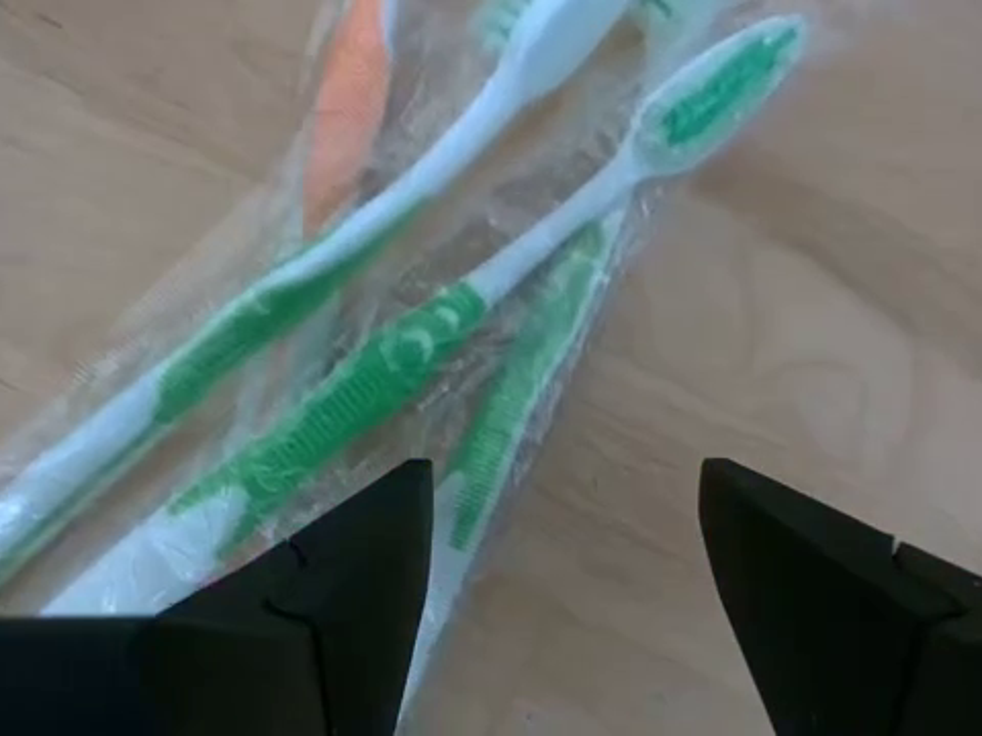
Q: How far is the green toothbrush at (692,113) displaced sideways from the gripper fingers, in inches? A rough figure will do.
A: right by 1 in
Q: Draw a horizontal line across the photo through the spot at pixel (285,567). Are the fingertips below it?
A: no
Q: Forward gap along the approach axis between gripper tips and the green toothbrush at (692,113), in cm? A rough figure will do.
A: 3 cm
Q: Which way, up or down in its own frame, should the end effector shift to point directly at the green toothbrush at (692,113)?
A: up
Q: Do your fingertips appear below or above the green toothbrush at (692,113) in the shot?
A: below
